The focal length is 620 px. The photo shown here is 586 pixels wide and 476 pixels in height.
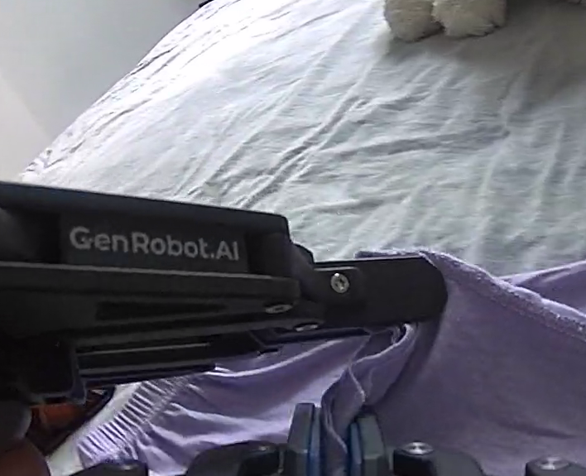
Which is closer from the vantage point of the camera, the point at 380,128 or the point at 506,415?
the point at 506,415

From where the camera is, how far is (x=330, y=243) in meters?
0.365

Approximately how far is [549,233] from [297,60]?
1.593 ft

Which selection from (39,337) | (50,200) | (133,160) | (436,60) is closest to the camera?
(50,200)

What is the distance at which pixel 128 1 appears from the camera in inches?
79.79

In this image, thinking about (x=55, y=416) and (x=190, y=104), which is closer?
(x=55, y=416)

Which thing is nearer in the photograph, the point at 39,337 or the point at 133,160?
the point at 39,337

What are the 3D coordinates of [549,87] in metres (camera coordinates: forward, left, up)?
(0.376, -0.169, 0.102)

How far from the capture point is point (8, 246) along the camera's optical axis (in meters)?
0.092

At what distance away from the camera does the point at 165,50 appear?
4.112 feet

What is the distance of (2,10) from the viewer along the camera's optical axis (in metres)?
1.634

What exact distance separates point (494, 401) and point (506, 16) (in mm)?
432

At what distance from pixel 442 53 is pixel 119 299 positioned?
457 millimetres

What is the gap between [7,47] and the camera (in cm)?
165.0

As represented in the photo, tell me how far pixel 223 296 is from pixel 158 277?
1.4 cm

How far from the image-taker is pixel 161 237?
11.0 centimetres

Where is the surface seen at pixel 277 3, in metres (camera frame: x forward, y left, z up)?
(1.057, 0.031, 0.423)

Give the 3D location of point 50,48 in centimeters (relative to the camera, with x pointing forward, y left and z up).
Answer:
(177.2, 76.7, 60.0)

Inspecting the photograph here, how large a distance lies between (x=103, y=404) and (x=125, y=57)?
1.856 meters

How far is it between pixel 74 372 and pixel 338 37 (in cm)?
61.4

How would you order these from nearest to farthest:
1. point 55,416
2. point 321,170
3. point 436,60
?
point 55,416
point 321,170
point 436,60

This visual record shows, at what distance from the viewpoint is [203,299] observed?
113 millimetres

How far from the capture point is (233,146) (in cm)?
57.1
